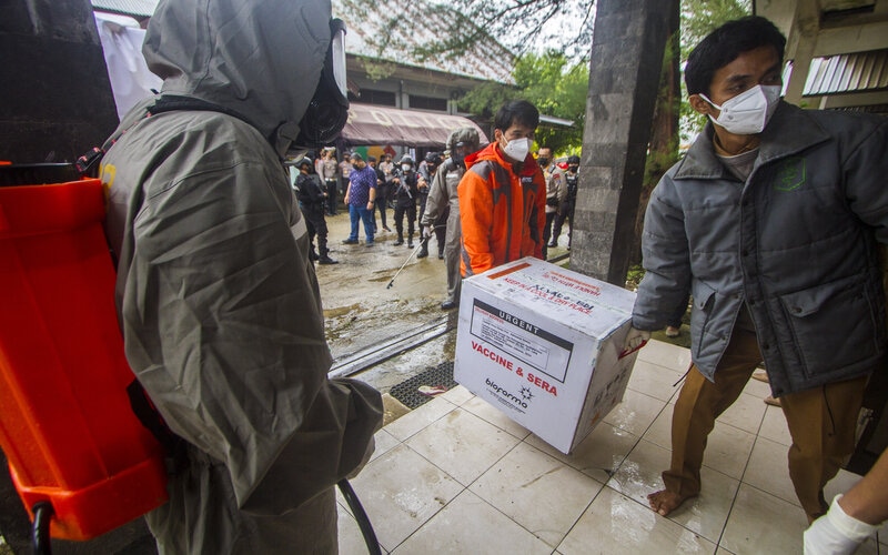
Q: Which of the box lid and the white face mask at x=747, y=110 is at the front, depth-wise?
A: The white face mask
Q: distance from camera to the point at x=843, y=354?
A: 101.7 cm
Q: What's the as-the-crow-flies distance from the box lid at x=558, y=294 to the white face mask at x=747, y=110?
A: 67.7 cm
